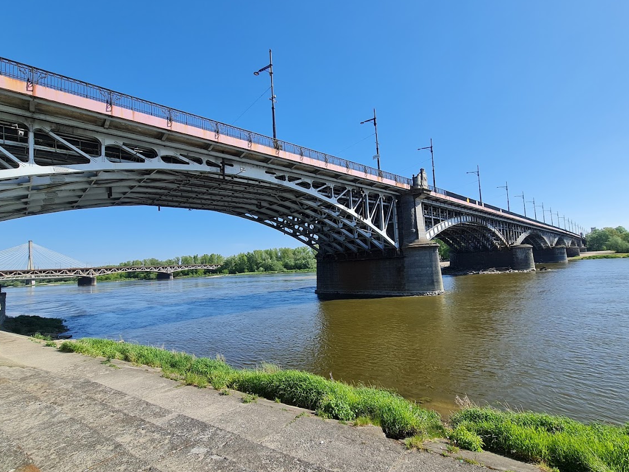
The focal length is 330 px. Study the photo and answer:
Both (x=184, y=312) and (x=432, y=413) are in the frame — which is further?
(x=184, y=312)

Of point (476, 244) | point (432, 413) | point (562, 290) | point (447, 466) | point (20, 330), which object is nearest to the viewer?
point (447, 466)

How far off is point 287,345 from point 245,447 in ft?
34.3

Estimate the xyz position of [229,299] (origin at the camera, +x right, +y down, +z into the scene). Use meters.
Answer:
(-9.29, 7.05, 36.90)

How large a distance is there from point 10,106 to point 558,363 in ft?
64.6

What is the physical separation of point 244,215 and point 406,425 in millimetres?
28738

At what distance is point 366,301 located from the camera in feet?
91.1

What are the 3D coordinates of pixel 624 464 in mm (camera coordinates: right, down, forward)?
(3295, 2421, 3279)

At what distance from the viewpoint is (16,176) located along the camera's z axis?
38.7ft

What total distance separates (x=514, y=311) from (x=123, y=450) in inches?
784

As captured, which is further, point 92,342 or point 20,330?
point 20,330

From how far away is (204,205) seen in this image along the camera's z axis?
27805mm

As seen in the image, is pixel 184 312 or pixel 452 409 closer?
pixel 452 409

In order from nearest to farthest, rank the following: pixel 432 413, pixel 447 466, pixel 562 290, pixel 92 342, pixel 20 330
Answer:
pixel 447 466
pixel 432 413
pixel 92 342
pixel 20 330
pixel 562 290

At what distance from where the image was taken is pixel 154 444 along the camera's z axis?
3876mm

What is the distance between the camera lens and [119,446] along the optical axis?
3.88 m

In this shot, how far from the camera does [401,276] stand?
97.0 ft

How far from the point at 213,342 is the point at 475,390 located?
11.6 m

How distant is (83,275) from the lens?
75.7 m

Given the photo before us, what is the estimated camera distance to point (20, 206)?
18.1m

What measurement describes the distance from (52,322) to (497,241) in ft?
193

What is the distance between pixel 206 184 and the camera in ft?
70.7

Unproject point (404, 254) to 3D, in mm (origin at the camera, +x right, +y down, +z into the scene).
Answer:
(8270, 1702, 29808)
